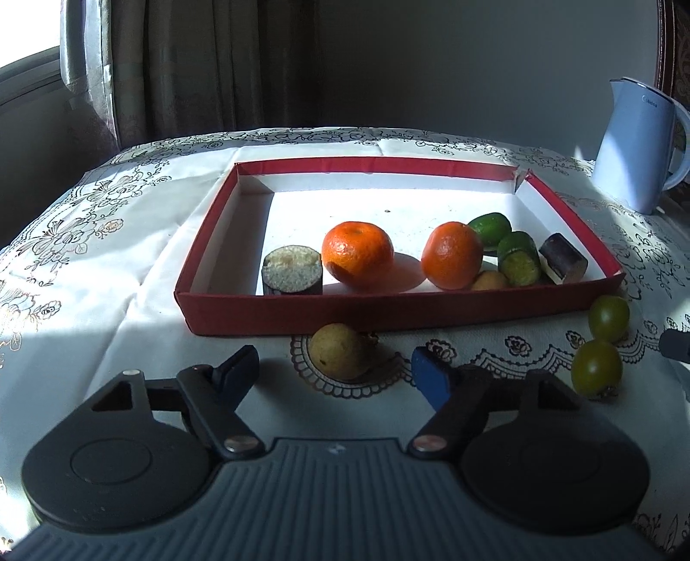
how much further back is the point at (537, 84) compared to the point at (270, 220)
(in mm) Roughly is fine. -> 596mm
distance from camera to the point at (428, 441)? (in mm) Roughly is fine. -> 61mm
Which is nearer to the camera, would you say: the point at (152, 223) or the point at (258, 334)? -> the point at (258, 334)
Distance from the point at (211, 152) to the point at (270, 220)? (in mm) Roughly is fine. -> 234mm
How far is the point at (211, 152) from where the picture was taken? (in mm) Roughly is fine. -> 420mm
